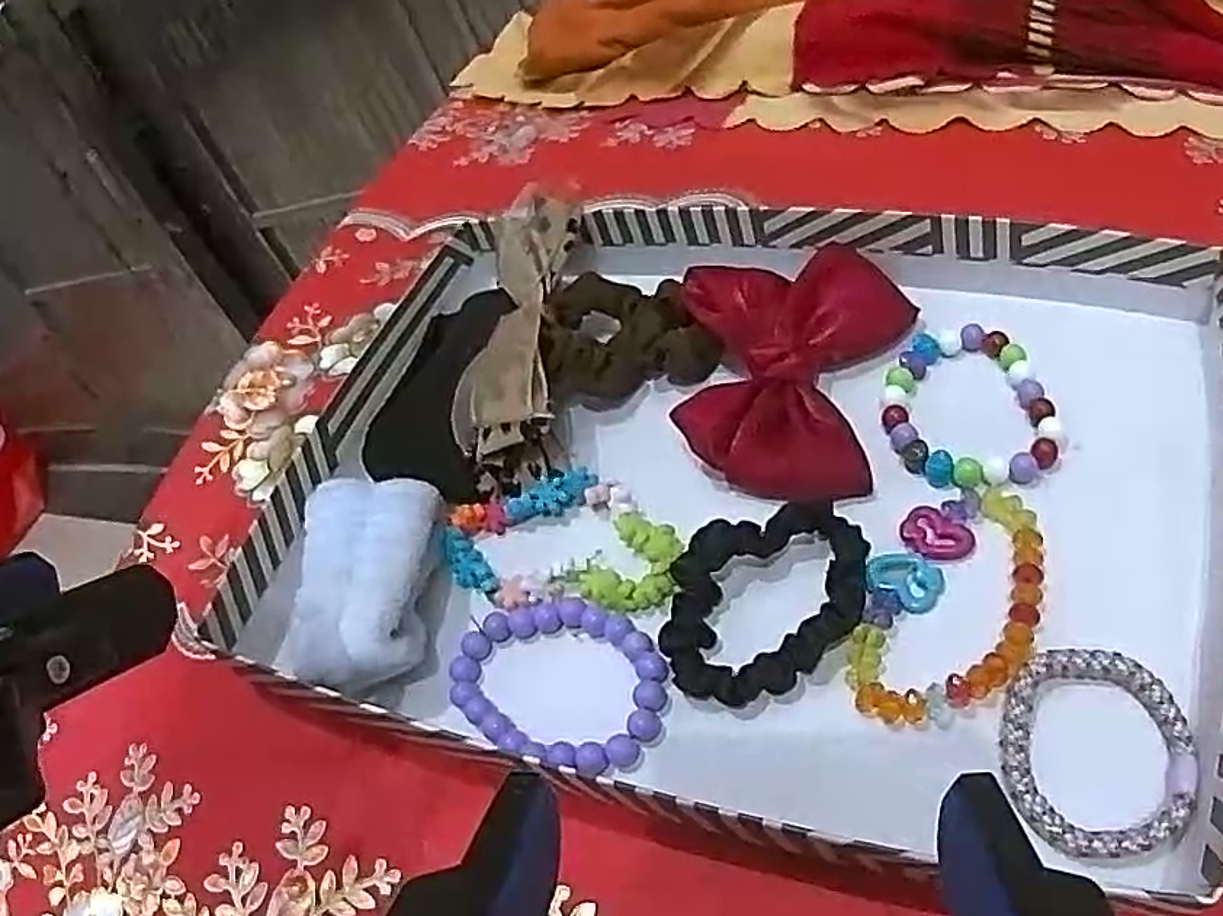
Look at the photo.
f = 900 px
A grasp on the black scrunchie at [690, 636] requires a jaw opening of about 6.3 cm.
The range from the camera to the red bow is 29.6 cm.
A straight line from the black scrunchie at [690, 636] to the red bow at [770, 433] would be 7.6 cm long.
